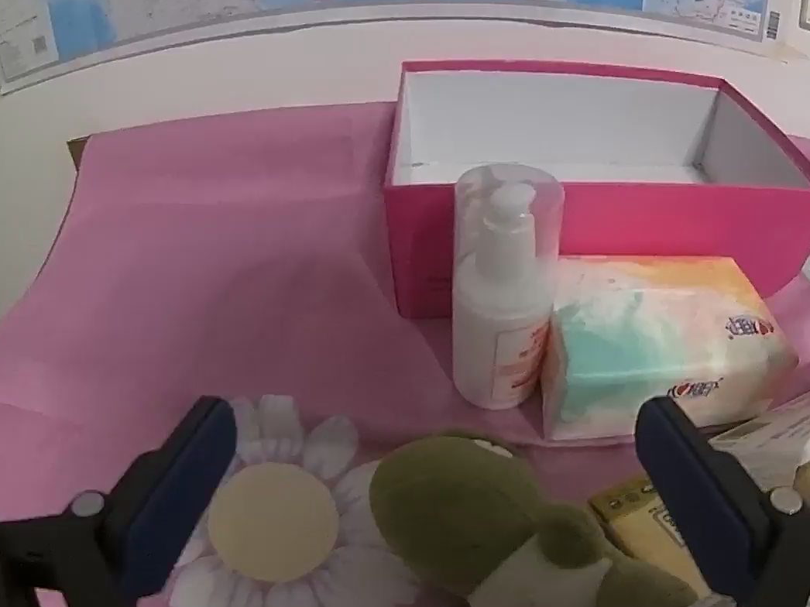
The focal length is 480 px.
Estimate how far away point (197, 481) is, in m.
0.08
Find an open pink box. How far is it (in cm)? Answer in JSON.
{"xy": [607, 238], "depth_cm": 23.8}
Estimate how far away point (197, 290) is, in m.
0.30
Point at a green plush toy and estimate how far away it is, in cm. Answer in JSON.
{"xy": [499, 533], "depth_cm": 13.2}
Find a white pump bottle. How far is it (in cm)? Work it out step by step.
Pixel: (502, 316)
Edges: (452, 285), (554, 289)
Span in pixels = sqrt((554 - 452)**2 + (289 - 285)**2) = 102 px
Real span ~ 4.3 cm
Distance from the camera = focal length * real span / span in pixels = 480 * 4.3 / 102 = 20.2 cm
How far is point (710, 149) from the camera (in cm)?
37.6
